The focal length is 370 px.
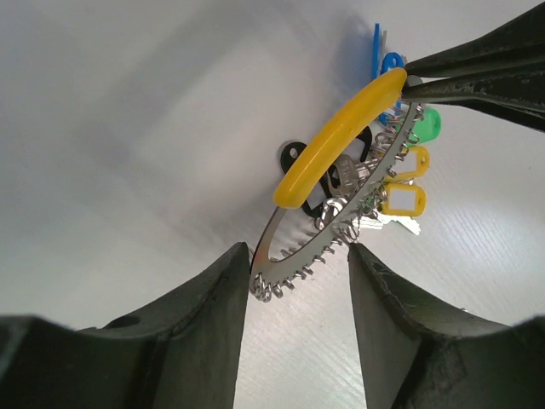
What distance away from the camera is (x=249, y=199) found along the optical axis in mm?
209

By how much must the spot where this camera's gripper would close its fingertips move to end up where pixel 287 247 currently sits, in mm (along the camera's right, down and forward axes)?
(-1, 7, 72)

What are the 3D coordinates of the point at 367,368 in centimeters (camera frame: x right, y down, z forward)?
(2.8, 4.8, 10.5)

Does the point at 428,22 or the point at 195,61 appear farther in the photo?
the point at 428,22

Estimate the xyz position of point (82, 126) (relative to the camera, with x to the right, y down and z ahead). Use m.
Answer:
(-0.086, -0.035, 0.173)

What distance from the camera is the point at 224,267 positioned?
113 mm

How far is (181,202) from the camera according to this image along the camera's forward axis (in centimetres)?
19.4

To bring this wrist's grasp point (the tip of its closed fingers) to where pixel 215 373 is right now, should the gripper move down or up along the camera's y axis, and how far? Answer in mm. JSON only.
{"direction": "down", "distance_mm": 23}

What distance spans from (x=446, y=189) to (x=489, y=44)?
0.536ft

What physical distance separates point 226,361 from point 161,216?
104mm

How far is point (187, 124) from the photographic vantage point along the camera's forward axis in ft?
0.630

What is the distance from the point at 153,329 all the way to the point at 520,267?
36.4 cm

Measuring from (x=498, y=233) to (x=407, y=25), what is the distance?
193 mm

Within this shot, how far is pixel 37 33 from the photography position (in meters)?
0.164

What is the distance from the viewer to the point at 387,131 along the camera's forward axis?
0.221 meters

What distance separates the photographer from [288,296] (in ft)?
0.736

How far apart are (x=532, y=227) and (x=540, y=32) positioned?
0.279 m

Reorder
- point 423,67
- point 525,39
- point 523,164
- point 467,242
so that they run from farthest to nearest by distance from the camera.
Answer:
point 523,164
point 467,242
point 423,67
point 525,39

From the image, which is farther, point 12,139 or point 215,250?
point 215,250

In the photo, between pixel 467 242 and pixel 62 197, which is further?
pixel 467 242

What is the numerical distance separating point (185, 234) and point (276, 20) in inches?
5.05

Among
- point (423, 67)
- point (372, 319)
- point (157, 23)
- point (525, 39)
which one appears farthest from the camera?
point (157, 23)

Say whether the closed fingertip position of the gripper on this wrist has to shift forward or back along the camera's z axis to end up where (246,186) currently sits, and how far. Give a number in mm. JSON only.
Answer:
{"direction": "forward", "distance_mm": 59}

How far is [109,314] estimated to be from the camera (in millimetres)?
184

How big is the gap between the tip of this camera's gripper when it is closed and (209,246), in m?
0.069

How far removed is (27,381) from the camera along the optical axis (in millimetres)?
36

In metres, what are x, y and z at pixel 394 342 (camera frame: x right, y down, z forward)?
(0.025, 0.028, 0.073)
